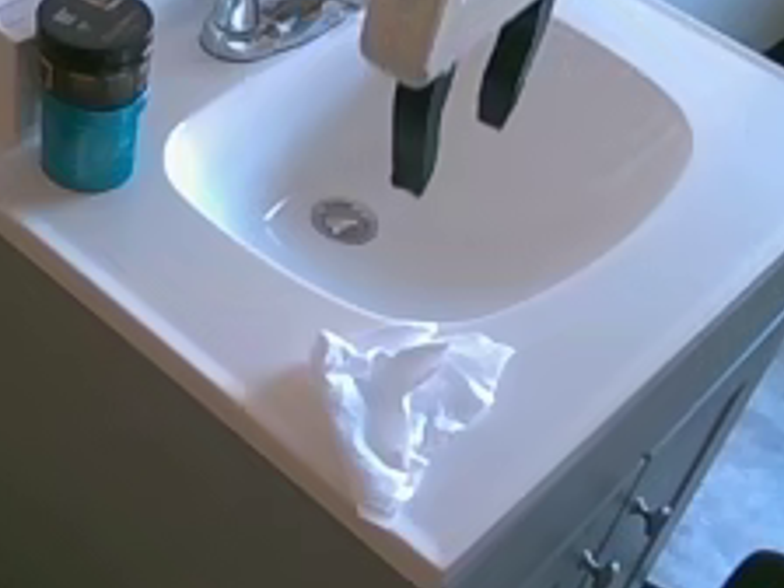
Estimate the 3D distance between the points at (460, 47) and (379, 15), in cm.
5.1
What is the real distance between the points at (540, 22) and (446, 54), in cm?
12.9
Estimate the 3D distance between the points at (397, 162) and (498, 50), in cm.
9.5
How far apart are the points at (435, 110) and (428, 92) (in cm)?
1.3
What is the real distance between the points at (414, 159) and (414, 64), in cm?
10.0
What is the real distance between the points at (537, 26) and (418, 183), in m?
0.111
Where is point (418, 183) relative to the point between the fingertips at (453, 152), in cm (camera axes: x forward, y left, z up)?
-3.9, 2.4, -1.9
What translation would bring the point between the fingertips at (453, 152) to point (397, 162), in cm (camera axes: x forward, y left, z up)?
-3.9, 3.6, -0.8
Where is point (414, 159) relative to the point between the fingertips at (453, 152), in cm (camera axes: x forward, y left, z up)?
-5.0, 2.8, -0.7
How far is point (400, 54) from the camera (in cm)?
63.3
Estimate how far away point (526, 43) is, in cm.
75.7
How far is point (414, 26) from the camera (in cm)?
62.2
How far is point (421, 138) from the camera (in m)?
0.710
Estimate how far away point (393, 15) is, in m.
0.626
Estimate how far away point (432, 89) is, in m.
0.681
